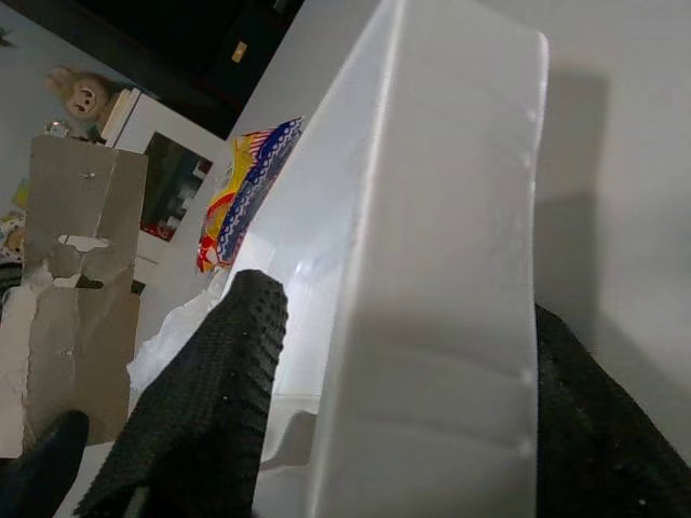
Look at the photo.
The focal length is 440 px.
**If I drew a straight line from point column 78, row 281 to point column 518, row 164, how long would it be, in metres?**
Around 0.261 m

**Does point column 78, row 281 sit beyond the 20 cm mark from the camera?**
Yes

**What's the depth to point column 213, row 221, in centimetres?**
Around 31.7 cm

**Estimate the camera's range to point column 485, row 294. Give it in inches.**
Around 2.6 in

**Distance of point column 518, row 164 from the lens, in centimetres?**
Around 7.7 cm

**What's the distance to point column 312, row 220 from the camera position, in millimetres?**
Around 201 mm

